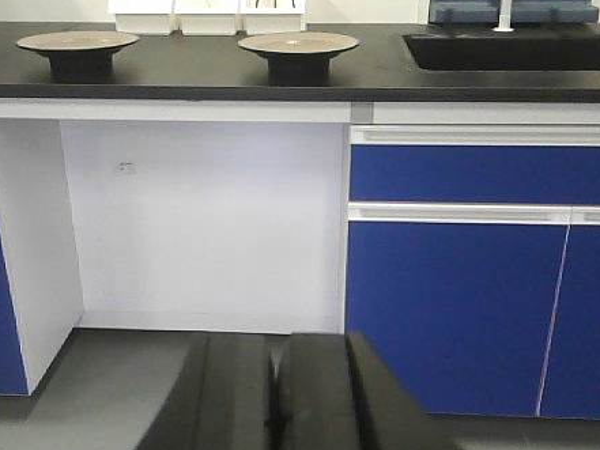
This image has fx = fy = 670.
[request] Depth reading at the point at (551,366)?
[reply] 134 cm
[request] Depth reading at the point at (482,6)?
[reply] 170 cm
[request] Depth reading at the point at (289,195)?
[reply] 161 cm
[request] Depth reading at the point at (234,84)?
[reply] 114 cm
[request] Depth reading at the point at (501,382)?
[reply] 137 cm
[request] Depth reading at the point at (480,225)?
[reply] 123 cm
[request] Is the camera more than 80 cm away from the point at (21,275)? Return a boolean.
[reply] true
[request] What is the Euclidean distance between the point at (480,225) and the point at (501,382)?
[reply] 35 cm
